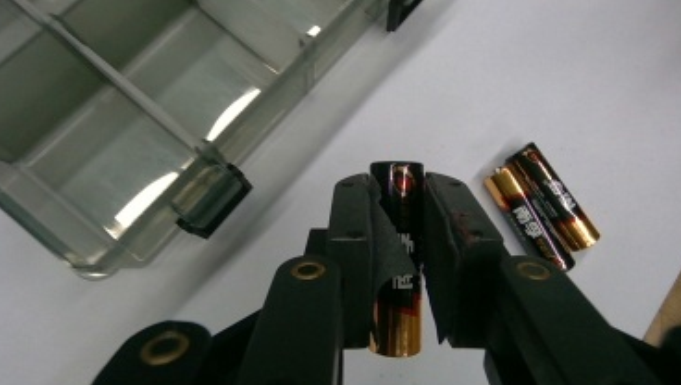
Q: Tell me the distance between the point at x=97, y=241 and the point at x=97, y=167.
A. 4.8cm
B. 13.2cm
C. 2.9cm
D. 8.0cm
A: C
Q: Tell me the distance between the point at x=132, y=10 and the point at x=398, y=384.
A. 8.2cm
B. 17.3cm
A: B
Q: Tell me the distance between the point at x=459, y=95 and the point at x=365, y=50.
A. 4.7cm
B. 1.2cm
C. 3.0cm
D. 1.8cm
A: A
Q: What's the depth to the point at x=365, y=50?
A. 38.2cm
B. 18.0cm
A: B
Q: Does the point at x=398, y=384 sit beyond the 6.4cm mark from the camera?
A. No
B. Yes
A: B
